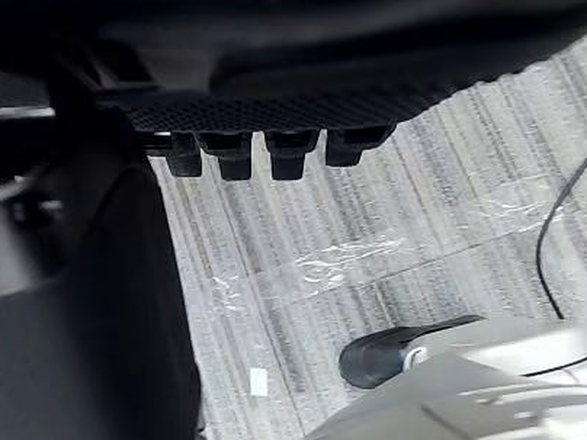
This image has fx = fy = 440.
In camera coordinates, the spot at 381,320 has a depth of 574 millimetres.
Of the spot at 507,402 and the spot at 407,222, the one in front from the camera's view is the spot at 507,402.
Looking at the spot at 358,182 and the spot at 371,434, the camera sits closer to the spot at 371,434.
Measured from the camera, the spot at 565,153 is 564 millimetres away.
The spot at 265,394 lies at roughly 586 millimetres from the camera.
